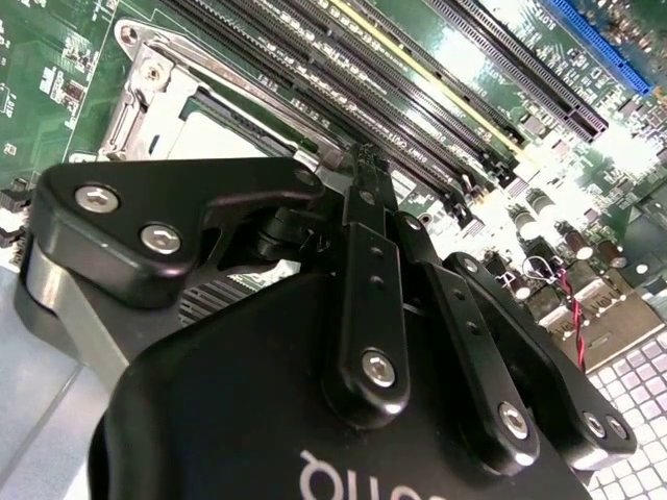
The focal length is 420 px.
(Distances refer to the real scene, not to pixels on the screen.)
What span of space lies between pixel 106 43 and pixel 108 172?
0.09m

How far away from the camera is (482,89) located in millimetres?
143

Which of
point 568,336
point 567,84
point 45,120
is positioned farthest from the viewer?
point 568,336

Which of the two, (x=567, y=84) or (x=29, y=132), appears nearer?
(x=567, y=84)

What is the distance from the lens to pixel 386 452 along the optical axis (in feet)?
0.21

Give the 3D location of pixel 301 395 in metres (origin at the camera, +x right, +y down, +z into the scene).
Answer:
(-0.005, 0.023, 0.066)

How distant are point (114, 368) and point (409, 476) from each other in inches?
1.99

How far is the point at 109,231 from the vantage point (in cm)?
7.0

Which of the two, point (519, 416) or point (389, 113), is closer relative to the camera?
point (519, 416)

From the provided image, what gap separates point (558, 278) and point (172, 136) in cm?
15.8

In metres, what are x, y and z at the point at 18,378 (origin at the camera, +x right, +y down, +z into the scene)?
(-0.122, 0.051, 0.159)

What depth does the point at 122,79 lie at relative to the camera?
146 mm

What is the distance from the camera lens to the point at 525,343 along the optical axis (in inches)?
4.15

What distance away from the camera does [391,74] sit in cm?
14.1

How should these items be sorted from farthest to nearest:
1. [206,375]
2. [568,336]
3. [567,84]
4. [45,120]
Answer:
[568,336] → [45,120] → [567,84] → [206,375]

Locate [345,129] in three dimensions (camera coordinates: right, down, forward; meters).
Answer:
(0.005, -0.044, 0.152)

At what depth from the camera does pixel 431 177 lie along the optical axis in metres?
0.16

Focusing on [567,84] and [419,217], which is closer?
[567,84]

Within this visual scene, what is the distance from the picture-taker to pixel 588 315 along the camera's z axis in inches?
7.06

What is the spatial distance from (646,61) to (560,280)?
0.08 meters

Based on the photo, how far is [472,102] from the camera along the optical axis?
145 mm

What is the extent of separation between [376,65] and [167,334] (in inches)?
4.37
